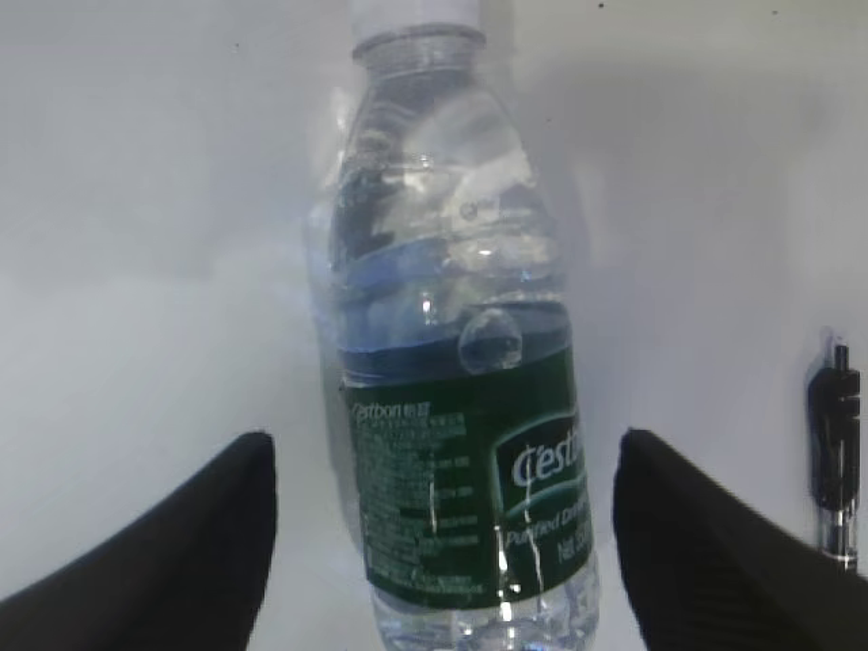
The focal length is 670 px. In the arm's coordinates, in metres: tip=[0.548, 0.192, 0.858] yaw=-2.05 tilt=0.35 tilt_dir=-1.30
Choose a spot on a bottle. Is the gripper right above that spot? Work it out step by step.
Bottle: pixel (453, 319)
Where the gripper would land: (413, 432)
Offset right in the picture ~ 0.010 m
Offset up in the picture ~ 0.024 m
Picture right, in the arm's axes = (cos(yaw), sin(yaw)) = (cos(-2.05), sin(-2.05)) = (-0.461, -0.887)
Picture up, in the arm's axes = (-sin(yaw), cos(yaw)) = (0.887, -0.461)
Move = offset right * picture right + offset up * picture up = 0.010 * (-0.461, -0.887) + 0.024 * (0.887, -0.461) = (0.017, -0.020) m
New position = tip + move = (0.548, 0.192) + (0.017, -0.020) = (0.565, 0.172) m
Length of the move = sqrt(0.017**2 + (-0.020)**2) = 0.026 m
Lined up (within 0.02 m)? 0.026 >= 0.02, so no
